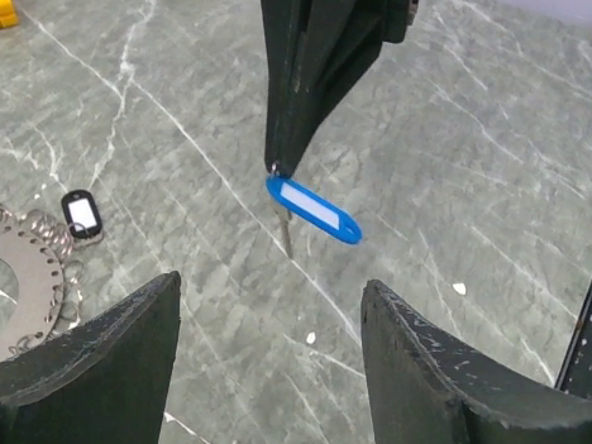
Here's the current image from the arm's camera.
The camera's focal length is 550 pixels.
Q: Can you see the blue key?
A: yes
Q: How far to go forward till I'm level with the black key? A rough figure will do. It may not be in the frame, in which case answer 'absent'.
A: 6 inches
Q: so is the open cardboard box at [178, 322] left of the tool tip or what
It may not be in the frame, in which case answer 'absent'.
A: absent
